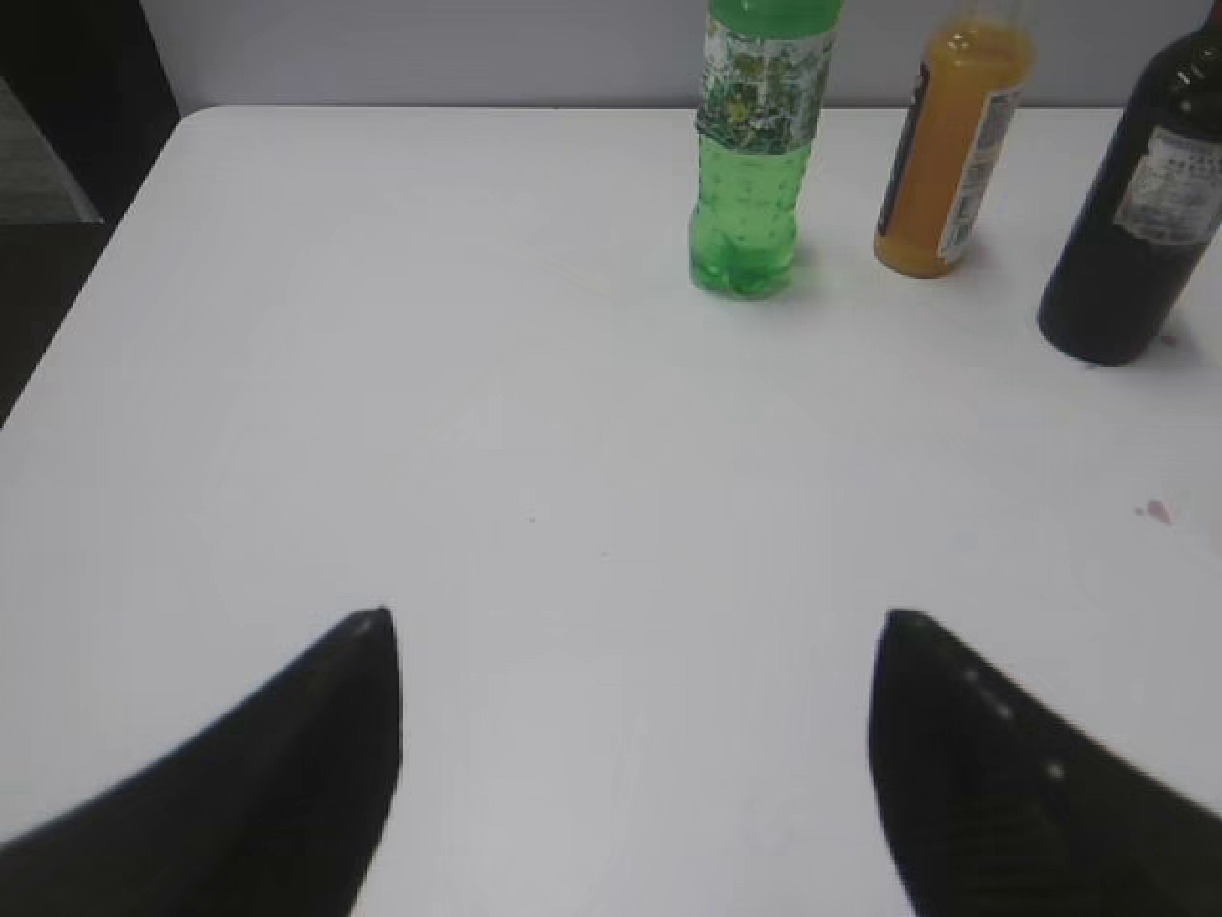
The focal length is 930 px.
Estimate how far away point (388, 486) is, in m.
0.439
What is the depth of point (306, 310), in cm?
52.5
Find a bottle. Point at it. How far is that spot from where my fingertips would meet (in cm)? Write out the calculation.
Where the fingertips would meet: at (632, 684), depth ≈ 12.0 cm
Bottle: at (766, 46), depth ≈ 43.1 cm
Forward = object depth − fingertip depth = 43.1 − 12.0 = 31.1 cm
Right of the fingertips ≈ 6.7 cm
Down from the fingertips ≈ -20.8 cm
Distance = √(forward² + right² + down²) = √(31.1² + 6.7² + (-20.8)²) = 38.0 cm
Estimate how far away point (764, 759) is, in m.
0.349
